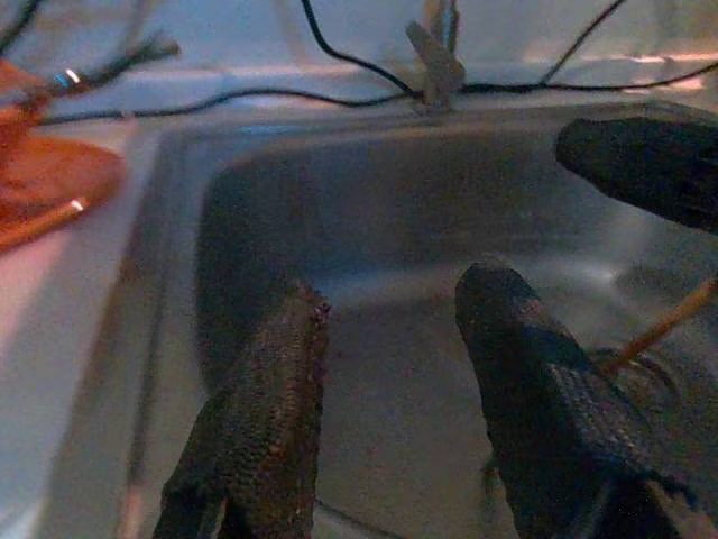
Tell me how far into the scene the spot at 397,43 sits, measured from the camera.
Roughly 43.6 centimeters from the viewpoint.
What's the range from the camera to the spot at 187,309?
Roughly 20.1 centimeters from the viewpoint.
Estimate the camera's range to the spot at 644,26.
The camera is 51.4 centimeters from the spot at 644,26.
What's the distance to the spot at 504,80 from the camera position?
It's roughly 49.9 centimeters from the lens.
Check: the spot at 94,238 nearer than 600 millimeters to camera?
yes
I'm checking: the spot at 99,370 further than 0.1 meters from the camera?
yes
